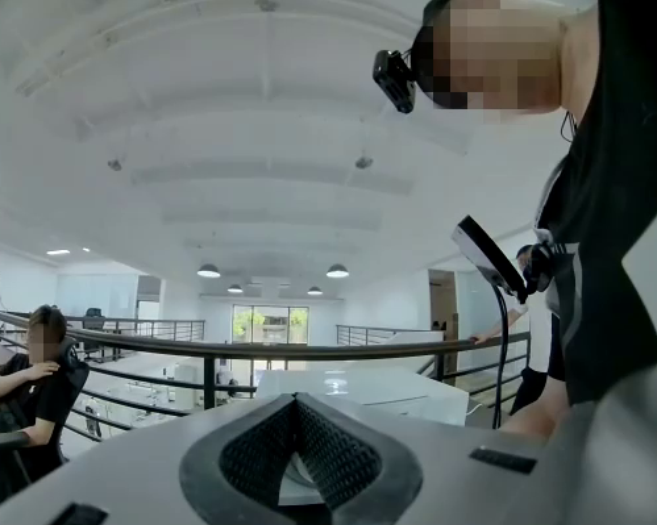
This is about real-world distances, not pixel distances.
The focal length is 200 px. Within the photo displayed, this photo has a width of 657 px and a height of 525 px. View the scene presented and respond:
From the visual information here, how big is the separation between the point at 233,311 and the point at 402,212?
5525 mm

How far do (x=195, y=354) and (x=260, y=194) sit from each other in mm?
3619

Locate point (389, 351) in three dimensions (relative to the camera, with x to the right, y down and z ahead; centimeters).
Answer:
(38.7, 53.9, 114.1)

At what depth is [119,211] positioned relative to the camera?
255.8cm

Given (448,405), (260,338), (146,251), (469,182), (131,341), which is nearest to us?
(448,405)

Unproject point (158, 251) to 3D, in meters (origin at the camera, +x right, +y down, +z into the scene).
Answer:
(-3.876, -0.377, 3.631)

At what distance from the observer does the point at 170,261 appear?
402.3 centimetres

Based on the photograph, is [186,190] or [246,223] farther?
[246,223]

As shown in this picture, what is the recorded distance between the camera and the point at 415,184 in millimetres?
3807

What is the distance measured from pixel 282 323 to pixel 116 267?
16.512 feet

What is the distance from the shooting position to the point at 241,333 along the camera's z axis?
18.243 feet

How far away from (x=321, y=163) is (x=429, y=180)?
1.98 metres

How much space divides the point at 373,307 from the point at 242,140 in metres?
4.97

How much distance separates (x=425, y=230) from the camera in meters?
3.59

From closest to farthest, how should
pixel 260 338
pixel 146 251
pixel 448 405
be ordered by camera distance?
pixel 448 405 → pixel 146 251 → pixel 260 338

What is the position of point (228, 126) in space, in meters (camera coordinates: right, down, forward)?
(-1.309, -1.959, 2.349)

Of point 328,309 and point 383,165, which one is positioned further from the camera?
point 328,309

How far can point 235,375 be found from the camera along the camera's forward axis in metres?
5.38

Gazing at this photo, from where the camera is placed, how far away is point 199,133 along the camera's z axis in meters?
2.31

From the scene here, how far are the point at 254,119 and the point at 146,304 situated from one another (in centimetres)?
487.7

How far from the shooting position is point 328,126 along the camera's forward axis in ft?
8.51

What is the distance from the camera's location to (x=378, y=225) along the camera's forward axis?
5.19 m

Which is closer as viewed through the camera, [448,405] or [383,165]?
[448,405]
